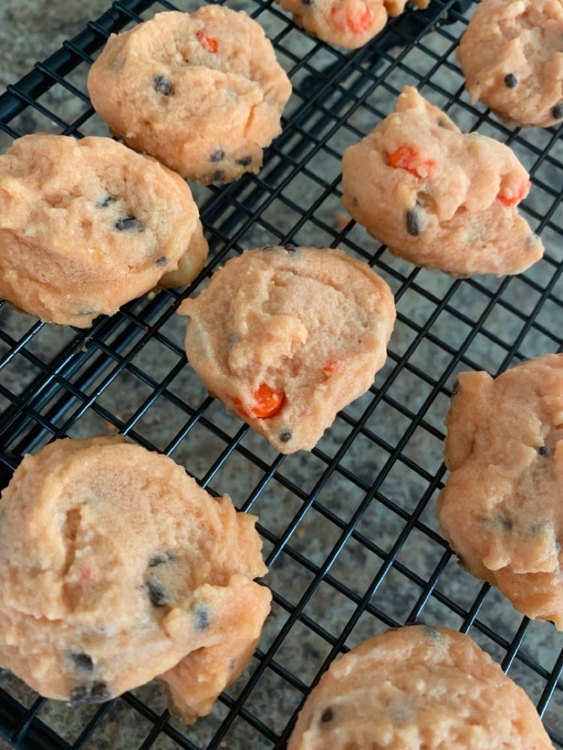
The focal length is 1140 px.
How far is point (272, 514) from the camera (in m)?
0.376
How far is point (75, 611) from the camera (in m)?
0.253
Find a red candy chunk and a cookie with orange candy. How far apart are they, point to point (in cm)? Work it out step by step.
Red candy chunk: at (263, 403), depth ≈ 28.3 cm
Cookie with orange candy: at (290, 337), depth ≈ 28.0 cm
Gap in the image plane ≈ 1.8 cm
Depth gap = 28.3 − 28.0 = 0.3 cm
Distance = √(gap in the image plane² + depth gap²) = √(1.8² + 0.3²) = 1.8 cm
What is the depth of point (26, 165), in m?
0.283
